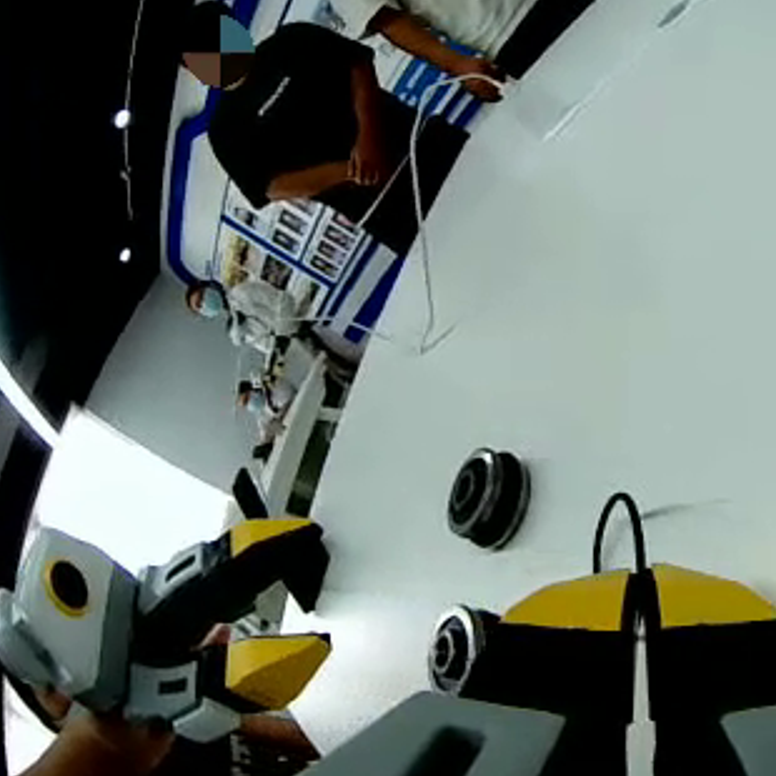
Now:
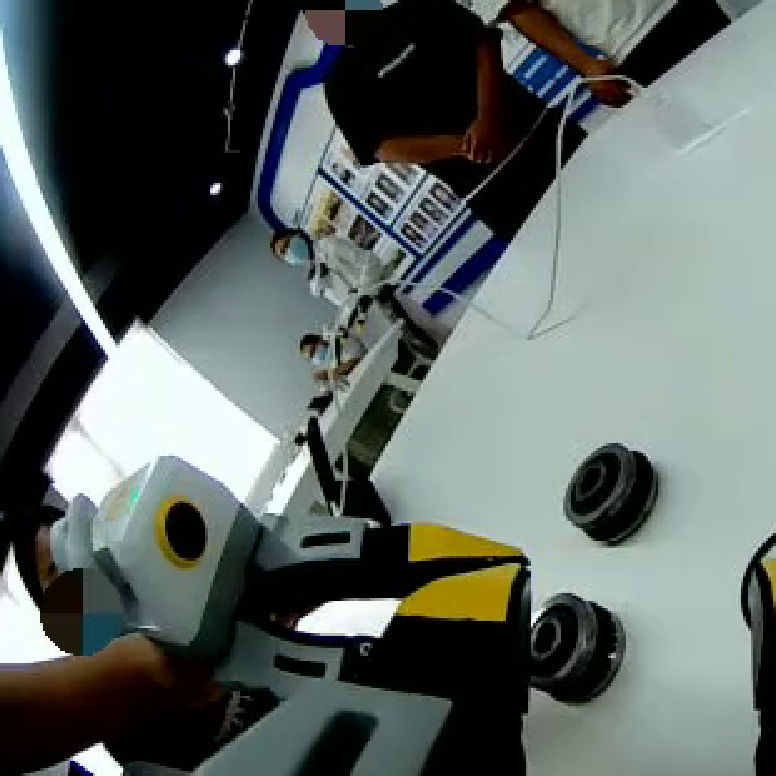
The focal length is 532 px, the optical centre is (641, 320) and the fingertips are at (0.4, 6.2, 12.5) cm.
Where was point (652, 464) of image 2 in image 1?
[520, 463]
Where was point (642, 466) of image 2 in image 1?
[508, 467]
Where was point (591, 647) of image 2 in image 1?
[479, 657]
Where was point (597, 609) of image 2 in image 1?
[485, 617]
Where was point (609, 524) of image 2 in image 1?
[486, 529]
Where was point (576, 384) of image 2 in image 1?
[460, 391]
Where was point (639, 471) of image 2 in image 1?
[506, 472]
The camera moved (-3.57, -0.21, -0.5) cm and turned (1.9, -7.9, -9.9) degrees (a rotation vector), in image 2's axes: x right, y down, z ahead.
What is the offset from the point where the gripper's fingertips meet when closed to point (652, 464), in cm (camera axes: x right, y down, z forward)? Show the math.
Same point in image 1: (520, 463)
Lens distortion: too large to triangulate
Depth by eye ≈ 22.1 cm
Right of the camera ≈ 0.5 cm
Down from the camera ≈ 6.2 cm
Offset = (right, down, depth) - fingertips = (0.5, 6.2, 22.1) - (0.4, 6.2, 12.5) = (0.1, 0.0, 9.6) cm
If I closed now, would that point be between the fingertips? no
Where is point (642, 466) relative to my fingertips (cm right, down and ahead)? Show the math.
Same point in image 1: (508, 467)
Lens distortion: too large to triangulate
Depth by eye ≈ 21.5 cm
Right of the camera ≈ 0.0 cm
Down from the camera ≈ 6.1 cm
Offset = (right, down, depth) - fingertips = (0.0, 6.1, 21.5) - (0.4, 6.2, 12.5) = (-0.4, -0.1, 9.0) cm
If I closed now, would that point be between the fingertips? no
